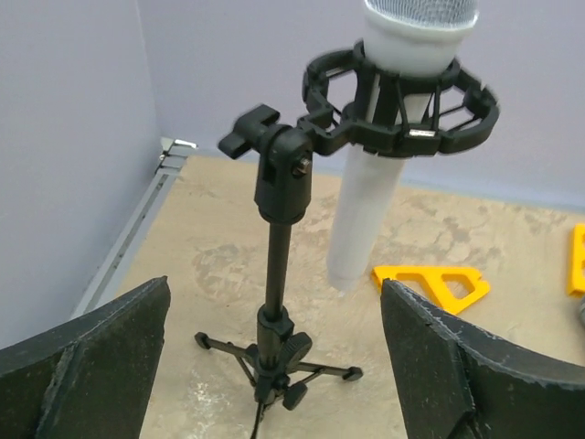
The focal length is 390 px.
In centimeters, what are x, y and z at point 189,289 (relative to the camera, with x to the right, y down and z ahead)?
(-11.4, 7.8, 43.8)

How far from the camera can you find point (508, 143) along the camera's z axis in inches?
21.86

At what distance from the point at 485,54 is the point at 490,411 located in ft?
1.706

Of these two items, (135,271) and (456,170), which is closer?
(135,271)

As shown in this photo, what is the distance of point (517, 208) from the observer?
1.891 feet

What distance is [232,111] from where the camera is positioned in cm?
59.1

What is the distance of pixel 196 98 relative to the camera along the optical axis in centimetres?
58.7

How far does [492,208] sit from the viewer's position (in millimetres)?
570

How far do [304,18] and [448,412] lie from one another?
498 mm

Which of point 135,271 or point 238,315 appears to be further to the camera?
point 135,271

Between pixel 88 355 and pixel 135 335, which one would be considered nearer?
pixel 88 355

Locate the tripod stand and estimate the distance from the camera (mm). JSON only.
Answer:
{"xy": [279, 196], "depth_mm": 155}

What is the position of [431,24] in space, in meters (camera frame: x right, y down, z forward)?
(0.057, -0.080, 0.160)

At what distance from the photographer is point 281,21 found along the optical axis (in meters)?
0.494

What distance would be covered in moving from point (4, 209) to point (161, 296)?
28.1 centimetres

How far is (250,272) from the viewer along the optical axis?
0.460m

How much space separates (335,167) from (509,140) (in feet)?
0.826

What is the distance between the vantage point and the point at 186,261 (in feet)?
1.526
